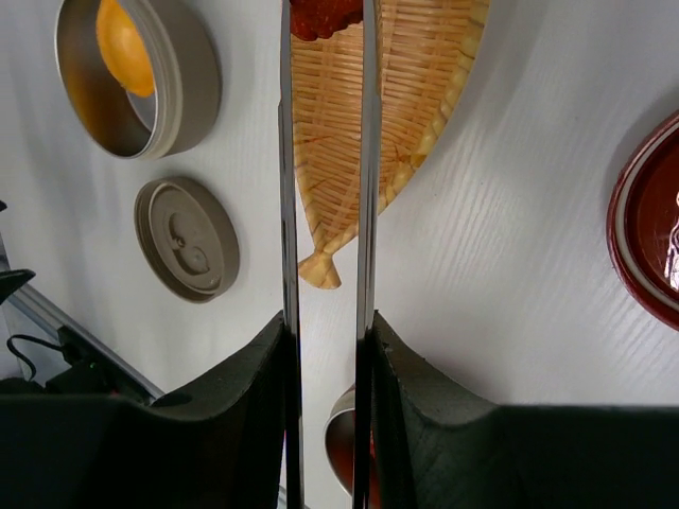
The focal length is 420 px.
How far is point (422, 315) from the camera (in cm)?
27.9
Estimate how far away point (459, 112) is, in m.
0.218
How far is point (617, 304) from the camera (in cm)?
21.3
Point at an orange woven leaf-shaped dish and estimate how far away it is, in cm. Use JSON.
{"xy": [430, 36], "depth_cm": 19.9}
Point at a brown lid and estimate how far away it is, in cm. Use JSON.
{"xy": [185, 230], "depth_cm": 37.5}
